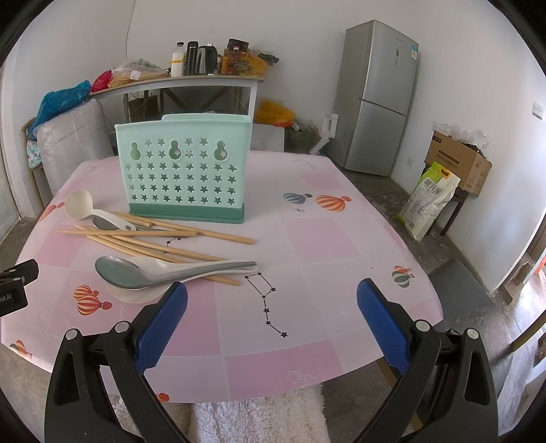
From where this photo was taken, how far away is the white spoon at <129, 294>, in inches? Tell me briefly. -> Depth: 6.9 inches.
Please tell me the depth of the mint-green utensil holder at <184, 173> as seen from the camera. Use inches. Answer in a sentence. -> That's 9.9 inches.
depth from camera for the metal soup spoon at <143, 274>
Use inches. Tell me briefly. -> Maybe 7.8 inches.
How far from the camera would you say the pink table at <324, 238> is, in inches? Tell me briefly. -> About 11.8 inches.
What depth would a depth sensor at the camera report for point <326, 150>, in inches? Answer in a sentence. -> That's 90.4 inches.
For this image, determine the depth of the side table at <191, 81>. Use inches. Tell me briefly. -> Maybe 33.0 inches.
Need depth of the fridge at <379, 99> from the camera. Use inches. Tell me briefly. -> Maybe 59.4 inches.
